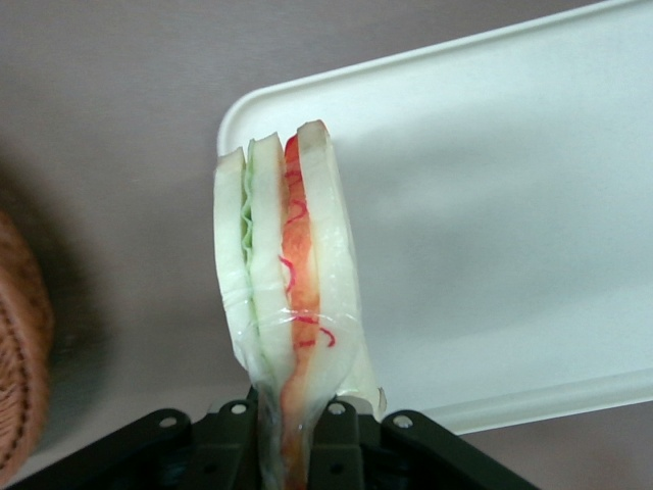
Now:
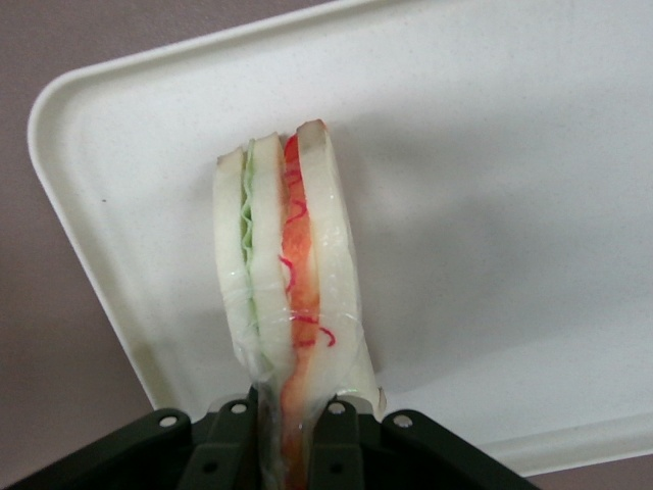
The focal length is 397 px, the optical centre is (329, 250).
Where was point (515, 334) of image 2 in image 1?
[569, 293]
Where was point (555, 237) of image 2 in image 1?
[603, 214]
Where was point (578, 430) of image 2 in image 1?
[617, 377]
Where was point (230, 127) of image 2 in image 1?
[361, 128]
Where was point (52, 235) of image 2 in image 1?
hidden
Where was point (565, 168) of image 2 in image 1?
[612, 161]
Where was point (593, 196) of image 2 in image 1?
[634, 182]
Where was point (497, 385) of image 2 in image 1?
[552, 336]
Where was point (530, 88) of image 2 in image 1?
[587, 100]
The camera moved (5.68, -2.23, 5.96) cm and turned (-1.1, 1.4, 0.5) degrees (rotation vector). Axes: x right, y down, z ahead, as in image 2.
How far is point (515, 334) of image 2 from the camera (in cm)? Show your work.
Same point in image 1: (569, 293)
Lens distortion: small
Without the rotation = (569, 293) rotated by (1.1, -1.4, -0.5) degrees = (556, 283)
Parallax in y = 283 − 334 = -51 px
Pixels from centre = 283 − 250 = 33 px
Depth = (focal length × move down − pixels from centre × move ahead) ÷ parallax = (397 × (-2.23) − 33 × 5.96) ÷ (-51) = (-885.31 − 196.68) ÷ (-51) = -1081.99 ÷ (-51) = 21.2 cm
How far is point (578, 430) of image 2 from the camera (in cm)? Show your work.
Same point in image 1: (617, 377)
Lens distortion: small
Without the rotation = (617, 377) rotated by (1.1, -1.4, -0.5) degrees = (602, 364)
Parallax in y = 364 − 430 = -66 px
Pixels from centre = 364 − 250 = 114 px
Depth = (focal length × move down − pixels from centre × move ahead) ÷ parallax = (397 × (-2.23) − 114 × 5.96) ÷ (-66) = (-885.31 − 679.44) ÷ (-66) = -1564.75 ÷ (-66) = 23.7 cm
